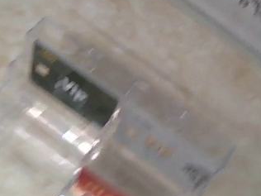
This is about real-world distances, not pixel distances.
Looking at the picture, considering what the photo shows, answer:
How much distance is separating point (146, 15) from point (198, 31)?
0.077 m

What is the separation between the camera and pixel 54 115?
0.350m

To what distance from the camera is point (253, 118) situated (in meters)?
0.407

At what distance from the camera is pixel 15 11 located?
402mm

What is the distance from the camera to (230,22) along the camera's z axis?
1.538 feet

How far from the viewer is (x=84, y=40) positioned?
40.5 cm

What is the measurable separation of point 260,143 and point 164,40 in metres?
0.180

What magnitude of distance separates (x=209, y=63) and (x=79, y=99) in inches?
8.38

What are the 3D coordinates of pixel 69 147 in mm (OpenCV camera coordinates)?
(-63, 51, 337)

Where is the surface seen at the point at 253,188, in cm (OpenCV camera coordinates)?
(14.0, 10.3, 36.1)

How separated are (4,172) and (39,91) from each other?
0.084 metres

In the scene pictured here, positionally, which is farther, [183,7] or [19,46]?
[183,7]

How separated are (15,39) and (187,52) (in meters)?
0.215

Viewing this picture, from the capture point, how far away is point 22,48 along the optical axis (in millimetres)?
380

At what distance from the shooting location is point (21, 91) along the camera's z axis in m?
0.356

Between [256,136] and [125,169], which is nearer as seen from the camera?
[125,169]

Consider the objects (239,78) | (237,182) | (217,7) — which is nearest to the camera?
(237,182)

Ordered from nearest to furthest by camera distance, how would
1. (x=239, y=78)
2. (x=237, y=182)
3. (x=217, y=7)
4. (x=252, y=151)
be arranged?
(x=237, y=182)
(x=252, y=151)
(x=239, y=78)
(x=217, y=7)

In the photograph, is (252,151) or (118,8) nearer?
(252,151)

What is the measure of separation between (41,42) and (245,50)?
305mm

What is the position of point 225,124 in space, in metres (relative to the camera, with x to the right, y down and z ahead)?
(0.117, 0.032, 0.394)

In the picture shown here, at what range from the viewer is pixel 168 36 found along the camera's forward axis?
439mm

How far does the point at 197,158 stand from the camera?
0.860 ft
